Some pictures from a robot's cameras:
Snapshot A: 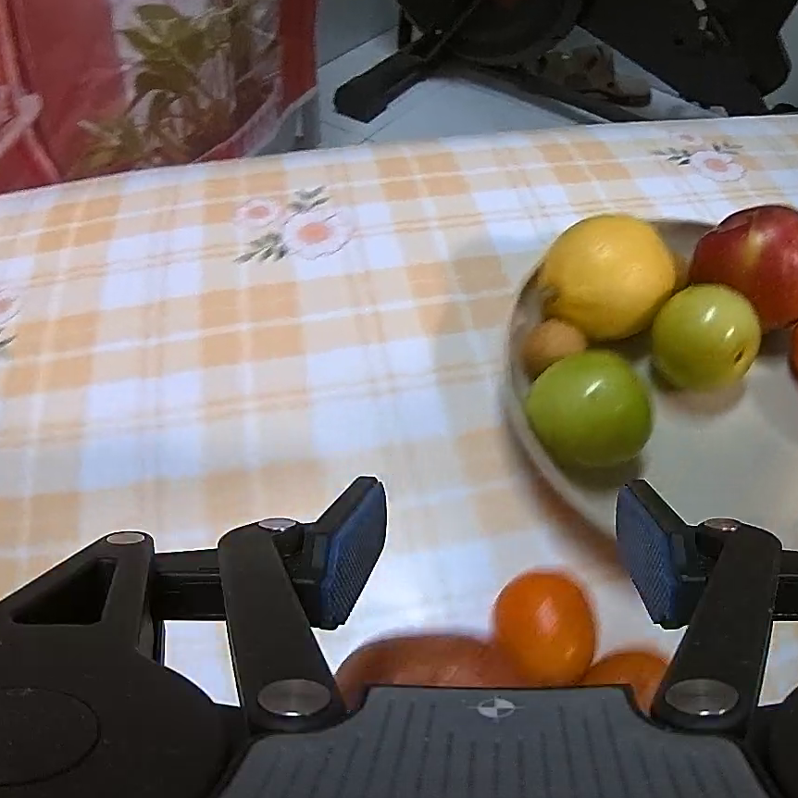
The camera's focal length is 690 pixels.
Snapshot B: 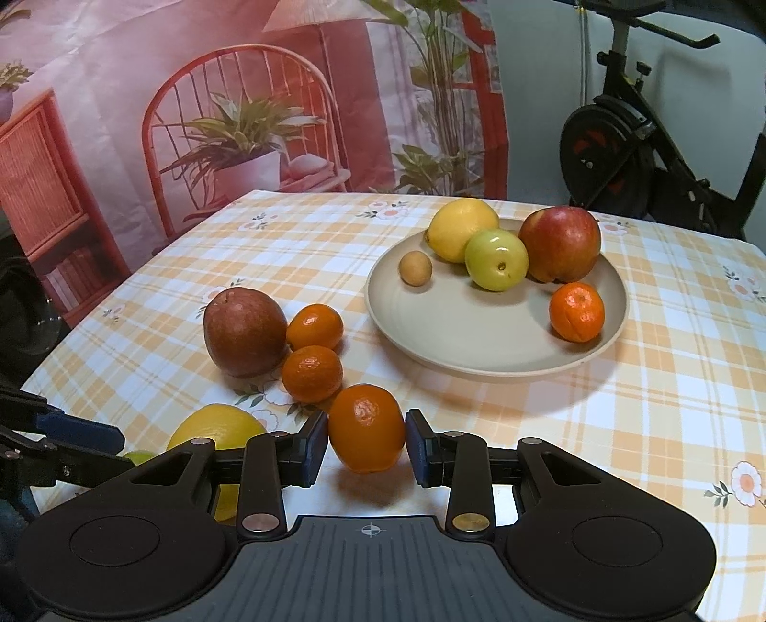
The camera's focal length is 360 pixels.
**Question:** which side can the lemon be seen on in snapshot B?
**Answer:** left

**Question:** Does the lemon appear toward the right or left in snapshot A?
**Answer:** right

